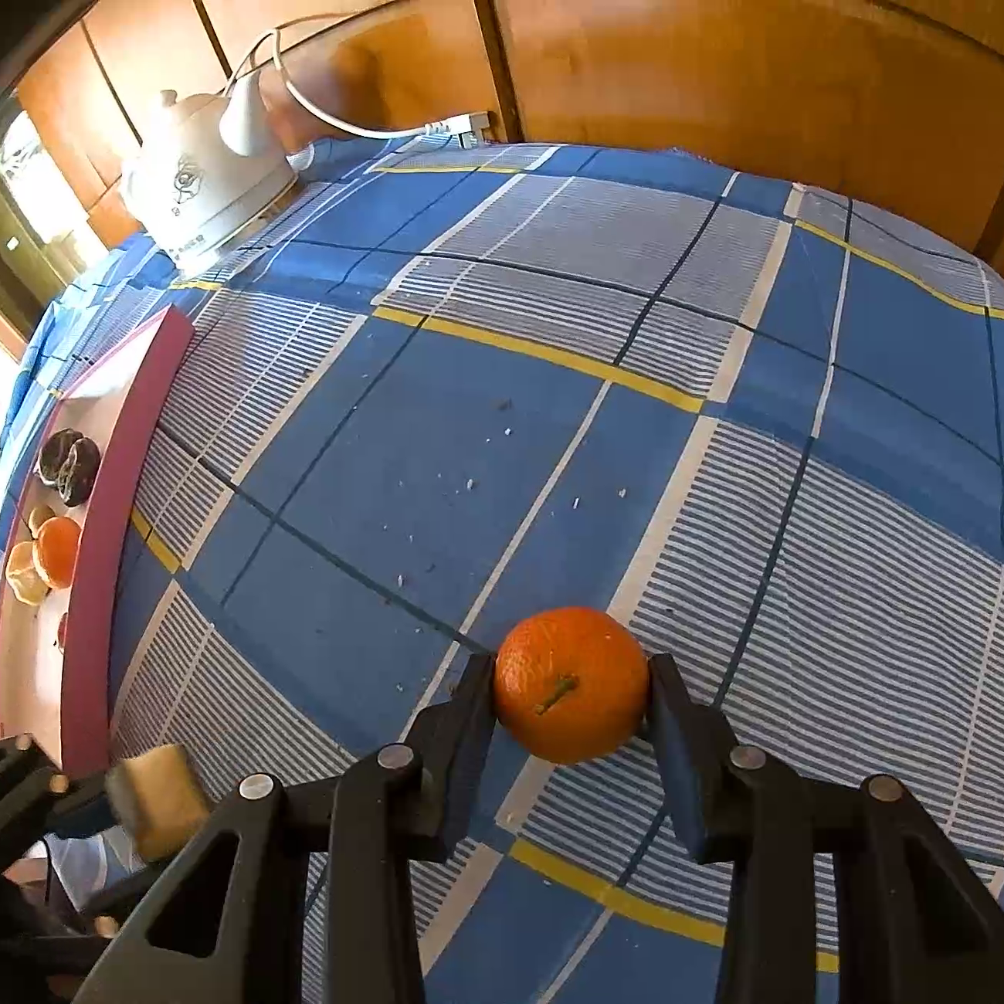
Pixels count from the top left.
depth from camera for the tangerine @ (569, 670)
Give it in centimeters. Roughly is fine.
Maybe 10 cm.

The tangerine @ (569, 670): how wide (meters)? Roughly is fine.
0.04 m or so.

